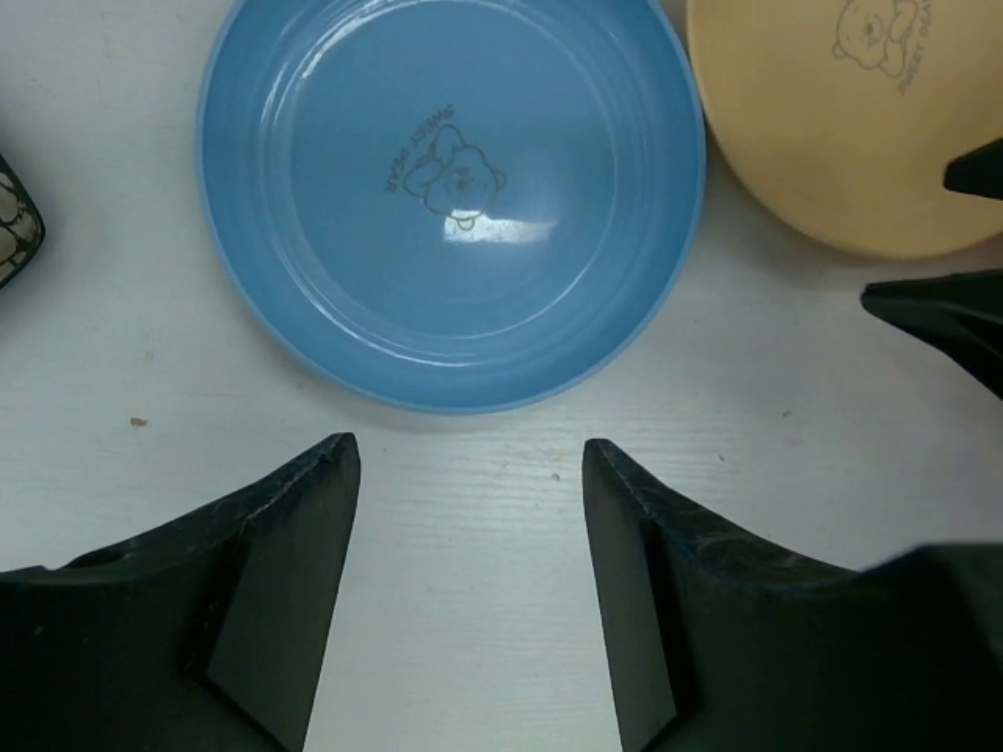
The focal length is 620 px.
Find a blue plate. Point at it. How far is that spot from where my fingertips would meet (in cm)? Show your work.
Where the fingertips would meet: pixel (467, 451), depth ≈ 14.9 cm
Blue plate: pixel (455, 187), depth ≈ 26.1 cm
Forward = object depth − fingertip depth = 26.1 − 14.9 = 11.2 cm
Right of the fingertips ≈ -0.9 cm
Down from the fingertips ≈ -10.0 cm
Straight-line distance = √(forward² + right² + down²) = √(11.2² + (-0.9)² + (-10.0)²) = 15.0 cm
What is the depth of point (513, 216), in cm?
26.5
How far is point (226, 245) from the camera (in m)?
0.234
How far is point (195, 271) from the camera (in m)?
0.259
